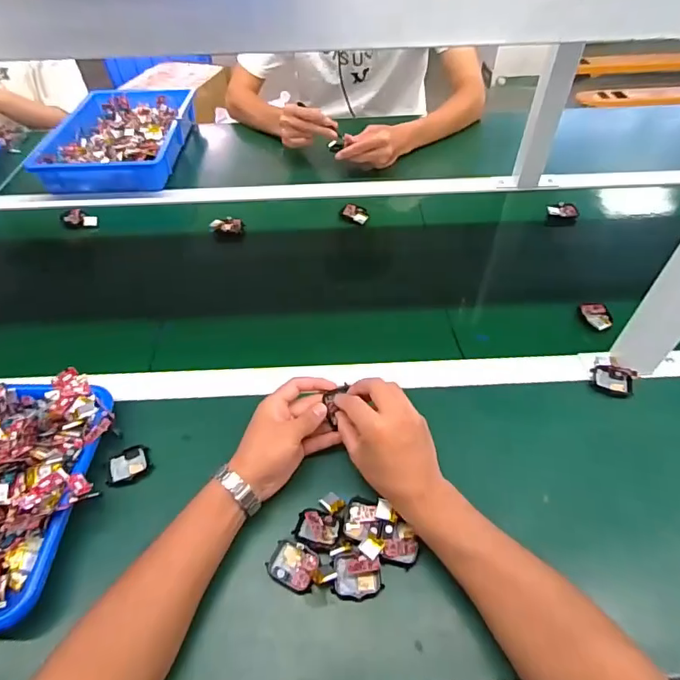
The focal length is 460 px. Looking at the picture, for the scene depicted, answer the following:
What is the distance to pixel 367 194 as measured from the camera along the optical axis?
911mm

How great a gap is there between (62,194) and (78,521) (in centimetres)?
65.2

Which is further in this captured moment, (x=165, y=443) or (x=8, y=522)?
(x=165, y=443)

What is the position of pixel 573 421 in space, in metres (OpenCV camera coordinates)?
(0.269, 0.093, 0.532)

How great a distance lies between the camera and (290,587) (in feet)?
1.388

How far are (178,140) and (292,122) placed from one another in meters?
0.259

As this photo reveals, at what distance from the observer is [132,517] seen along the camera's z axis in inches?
19.74

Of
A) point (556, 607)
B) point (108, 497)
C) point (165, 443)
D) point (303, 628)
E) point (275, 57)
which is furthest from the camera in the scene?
point (275, 57)

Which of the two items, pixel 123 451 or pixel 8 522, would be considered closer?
pixel 8 522

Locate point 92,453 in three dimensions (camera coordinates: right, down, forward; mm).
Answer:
(-261, 120, 488)

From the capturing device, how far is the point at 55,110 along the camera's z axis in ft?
3.388

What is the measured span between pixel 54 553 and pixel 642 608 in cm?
57.4

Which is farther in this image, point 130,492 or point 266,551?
point 130,492

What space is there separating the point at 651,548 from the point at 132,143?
103.2 centimetres

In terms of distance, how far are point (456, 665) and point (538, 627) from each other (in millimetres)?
85

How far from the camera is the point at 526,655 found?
13.98 inches

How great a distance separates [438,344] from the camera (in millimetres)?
880

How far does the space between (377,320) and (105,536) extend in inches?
22.94

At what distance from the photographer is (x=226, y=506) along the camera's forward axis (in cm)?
42.6

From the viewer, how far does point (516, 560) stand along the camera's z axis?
1.245 feet

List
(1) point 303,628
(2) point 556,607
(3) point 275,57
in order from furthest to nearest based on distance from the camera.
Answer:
(3) point 275,57, (1) point 303,628, (2) point 556,607

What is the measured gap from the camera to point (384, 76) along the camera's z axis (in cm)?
105.1

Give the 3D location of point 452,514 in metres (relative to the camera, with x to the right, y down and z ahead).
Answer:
(0.099, 0.154, 0.409)
